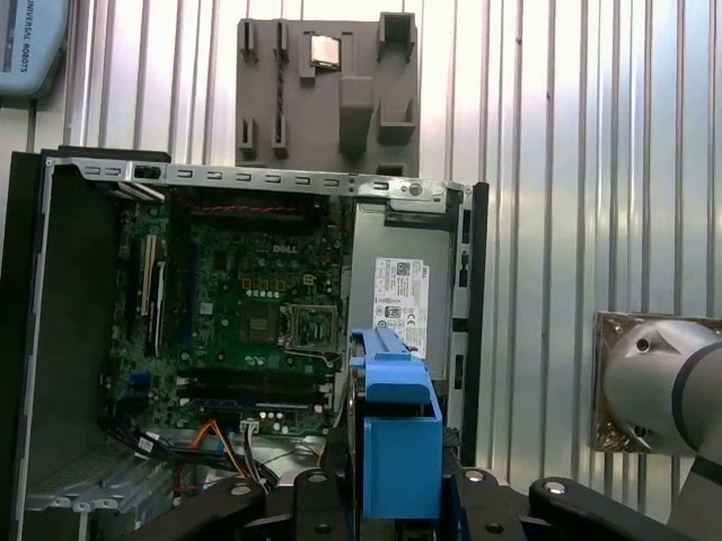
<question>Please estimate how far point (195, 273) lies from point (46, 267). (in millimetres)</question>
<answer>162 millimetres</answer>
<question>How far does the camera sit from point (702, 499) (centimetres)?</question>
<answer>35 centimetres</answer>
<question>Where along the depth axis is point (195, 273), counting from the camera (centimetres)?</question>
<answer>49 centimetres</answer>
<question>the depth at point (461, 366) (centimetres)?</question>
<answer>34 centimetres</answer>
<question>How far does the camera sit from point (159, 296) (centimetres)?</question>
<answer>41 centimetres</answer>
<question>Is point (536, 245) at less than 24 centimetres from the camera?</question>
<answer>no</answer>
